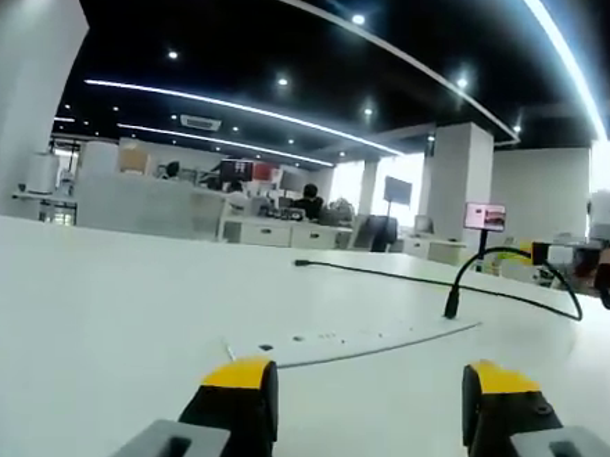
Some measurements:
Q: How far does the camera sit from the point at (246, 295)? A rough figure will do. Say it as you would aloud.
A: Three hundred fifty-eight millimetres.
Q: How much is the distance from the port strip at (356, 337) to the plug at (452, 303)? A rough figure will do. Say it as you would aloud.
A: One hundred forty-six millimetres.
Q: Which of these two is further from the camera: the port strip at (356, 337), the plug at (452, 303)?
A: The plug.
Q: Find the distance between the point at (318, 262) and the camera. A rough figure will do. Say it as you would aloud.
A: Six hundred fifty-three millimetres.
